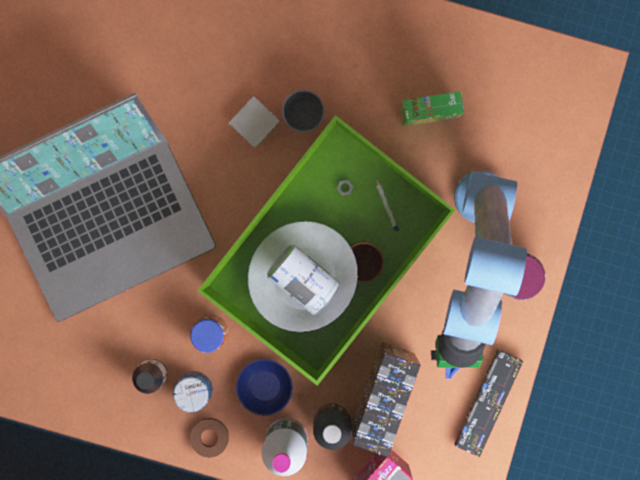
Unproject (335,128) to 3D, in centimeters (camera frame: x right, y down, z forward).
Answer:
(2.8, -20.0, 312.0)

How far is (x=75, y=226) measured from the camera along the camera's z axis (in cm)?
311.9

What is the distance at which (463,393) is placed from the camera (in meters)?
3.132

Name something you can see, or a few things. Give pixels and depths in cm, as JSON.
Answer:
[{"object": "bottle", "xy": [332, 426], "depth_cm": 296.9}, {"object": "jar", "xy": [192, 391], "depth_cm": 303.8}]

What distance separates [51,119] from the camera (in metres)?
3.127

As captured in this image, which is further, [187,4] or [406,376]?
[187,4]

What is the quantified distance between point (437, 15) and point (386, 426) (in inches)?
29.51

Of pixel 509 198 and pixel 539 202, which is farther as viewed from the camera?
pixel 539 202

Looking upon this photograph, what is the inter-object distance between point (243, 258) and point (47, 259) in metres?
0.351

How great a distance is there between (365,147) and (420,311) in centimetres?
31.1

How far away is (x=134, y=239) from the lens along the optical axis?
3119mm

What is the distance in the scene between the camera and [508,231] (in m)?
2.683

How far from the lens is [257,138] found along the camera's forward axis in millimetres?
3091

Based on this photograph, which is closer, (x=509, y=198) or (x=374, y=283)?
(x=509, y=198)

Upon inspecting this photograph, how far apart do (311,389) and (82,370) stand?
414 mm

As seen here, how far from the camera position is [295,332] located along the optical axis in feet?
10.265

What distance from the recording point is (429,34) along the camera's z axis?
3118 millimetres

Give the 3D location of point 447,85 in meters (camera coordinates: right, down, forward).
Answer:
(0.228, -0.277, 3.120)
